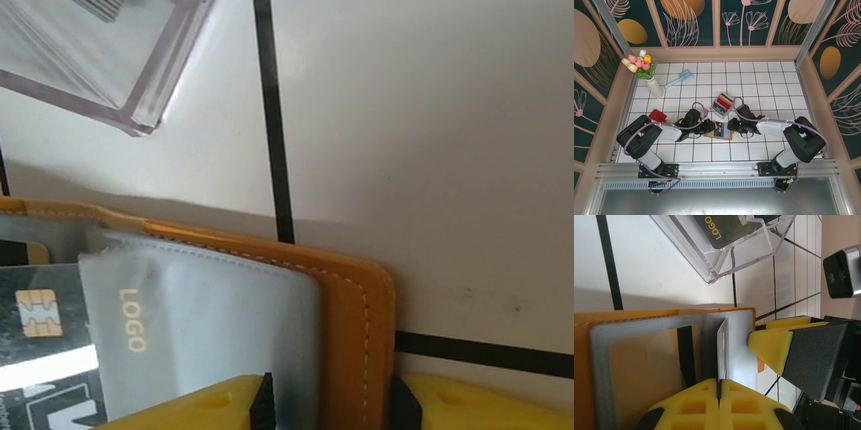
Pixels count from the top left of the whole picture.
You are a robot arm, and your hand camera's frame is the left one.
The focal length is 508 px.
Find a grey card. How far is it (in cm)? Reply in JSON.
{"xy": [209, 323], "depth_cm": 9.9}
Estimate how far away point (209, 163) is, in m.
0.104
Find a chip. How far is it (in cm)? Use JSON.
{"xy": [40, 313], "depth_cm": 11.0}
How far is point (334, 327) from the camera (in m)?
0.088
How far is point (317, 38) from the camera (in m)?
0.086
